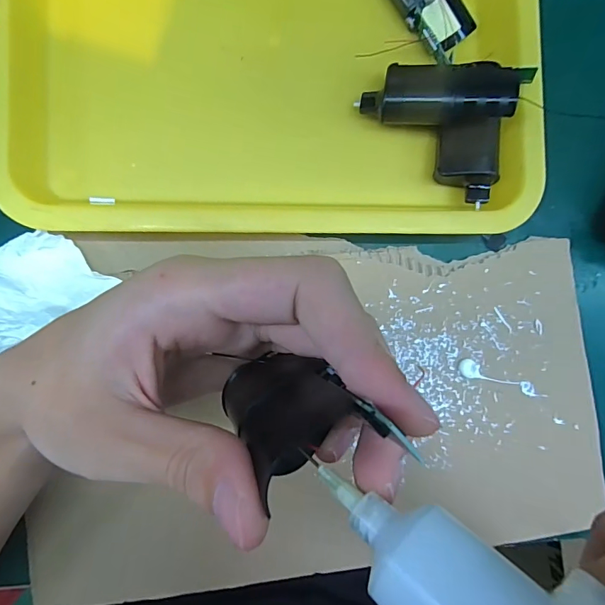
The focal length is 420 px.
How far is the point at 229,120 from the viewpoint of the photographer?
0.280 meters

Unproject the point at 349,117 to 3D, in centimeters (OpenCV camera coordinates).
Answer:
(3.1, -12.7, 29.0)

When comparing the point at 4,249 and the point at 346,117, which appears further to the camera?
the point at 346,117

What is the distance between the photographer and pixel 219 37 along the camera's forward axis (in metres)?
0.267

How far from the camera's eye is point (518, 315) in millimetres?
300

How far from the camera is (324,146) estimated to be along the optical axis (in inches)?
11.52

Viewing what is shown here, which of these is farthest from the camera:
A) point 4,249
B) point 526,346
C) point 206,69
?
point 526,346

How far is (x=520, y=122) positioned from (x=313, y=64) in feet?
0.450

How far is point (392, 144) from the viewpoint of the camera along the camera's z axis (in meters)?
0.293

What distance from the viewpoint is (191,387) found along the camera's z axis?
0.164 metres

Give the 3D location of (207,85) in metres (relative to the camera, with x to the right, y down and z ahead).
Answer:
(-0.063, -0.143, 0.270)

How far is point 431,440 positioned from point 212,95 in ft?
0.879

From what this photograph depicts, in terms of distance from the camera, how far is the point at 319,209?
0.921 feet

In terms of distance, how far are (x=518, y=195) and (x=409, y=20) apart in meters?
0.138

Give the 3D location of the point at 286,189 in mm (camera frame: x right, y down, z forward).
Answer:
(-12, -78, 291)

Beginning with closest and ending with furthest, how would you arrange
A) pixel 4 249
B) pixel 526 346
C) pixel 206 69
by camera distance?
pixel 4 249
pixel 206 69
pixel 526 346

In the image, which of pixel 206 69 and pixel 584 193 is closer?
pixel 206 69

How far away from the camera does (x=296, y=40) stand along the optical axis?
278mm

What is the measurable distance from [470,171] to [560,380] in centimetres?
15.4

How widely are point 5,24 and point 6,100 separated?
0.143 feet

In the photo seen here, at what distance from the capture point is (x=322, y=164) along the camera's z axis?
11.56 inches

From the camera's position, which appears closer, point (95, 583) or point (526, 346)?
point (95, 583)

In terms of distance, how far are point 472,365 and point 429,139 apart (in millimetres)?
153
